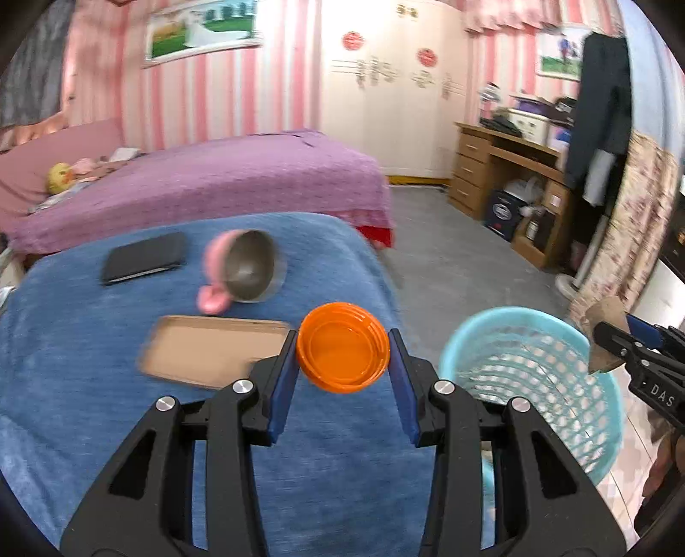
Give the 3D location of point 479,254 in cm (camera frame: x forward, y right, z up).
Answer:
(142.7, 81.9, 10.6)

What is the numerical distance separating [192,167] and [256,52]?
199.4cm

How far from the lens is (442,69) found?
1916 mm

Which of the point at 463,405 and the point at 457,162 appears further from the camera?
the point at 457,162

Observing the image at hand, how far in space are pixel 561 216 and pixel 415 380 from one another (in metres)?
1.644

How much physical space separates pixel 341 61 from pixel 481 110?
4.407 feet

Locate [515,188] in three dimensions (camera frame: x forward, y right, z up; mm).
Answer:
(1597, 1295, 626)

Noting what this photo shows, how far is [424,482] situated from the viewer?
130mm

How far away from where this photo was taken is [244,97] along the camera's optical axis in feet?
7.106

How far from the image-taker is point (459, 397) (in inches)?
2.63

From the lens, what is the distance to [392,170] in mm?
2435

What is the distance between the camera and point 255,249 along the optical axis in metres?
0.286

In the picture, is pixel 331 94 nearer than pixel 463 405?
No

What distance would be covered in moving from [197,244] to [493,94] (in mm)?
2296

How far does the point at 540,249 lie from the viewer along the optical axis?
132.1cm

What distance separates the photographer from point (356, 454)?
150mm

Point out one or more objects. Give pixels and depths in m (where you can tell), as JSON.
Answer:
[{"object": "black case", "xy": [143, 261], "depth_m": 0.307}, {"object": "tipped pink cup", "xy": [243, 269], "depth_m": 0.300}, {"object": "blue blanket", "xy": [107, 325]}, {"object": "brown cardboard tray", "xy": [210, 355], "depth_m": 0.211}, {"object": "light blue mesh basket", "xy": [539, 377]}, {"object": "orange plastic lid", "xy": [343, 347], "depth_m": 0.111}]

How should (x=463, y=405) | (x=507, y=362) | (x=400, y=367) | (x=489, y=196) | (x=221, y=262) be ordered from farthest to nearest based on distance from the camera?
(x=489, y=196) > (x=507, y=362) > (x=221, y=262) > (x=400, y=367) > (x=463, y=405)
